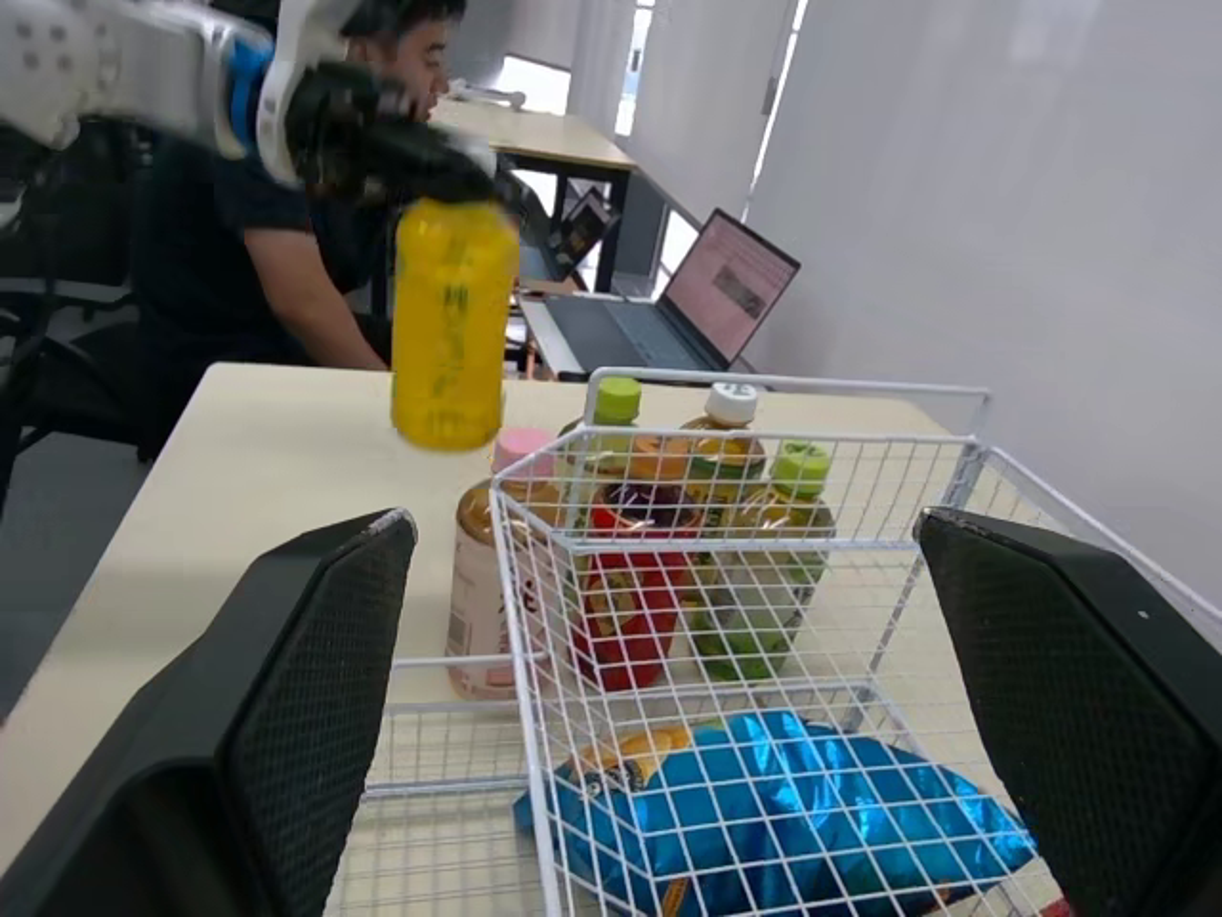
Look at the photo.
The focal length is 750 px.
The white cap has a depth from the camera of 0.443 metres.
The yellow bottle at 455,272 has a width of 0.054 metres.
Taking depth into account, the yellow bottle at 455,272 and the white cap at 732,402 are 0.182 metres apart.
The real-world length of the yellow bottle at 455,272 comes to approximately 0.128 metres.
